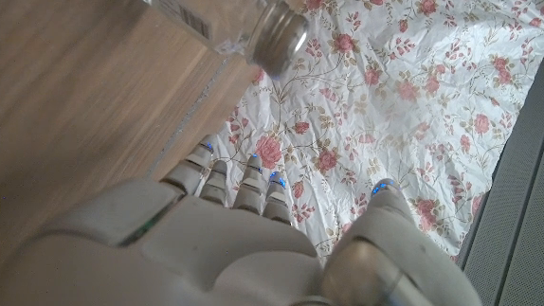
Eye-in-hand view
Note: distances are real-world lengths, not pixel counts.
1. For the log: distance between point (500, 17) and point (105, 5)? No need to be exact.
~116 centimeters.
2. Is point (500, 17) less than 200 centimeters from the camera? (Y/N)
Y.
3. Could you estimate how far point (106, 27) is from the camera? No need to be exact.
~13 centimeters.
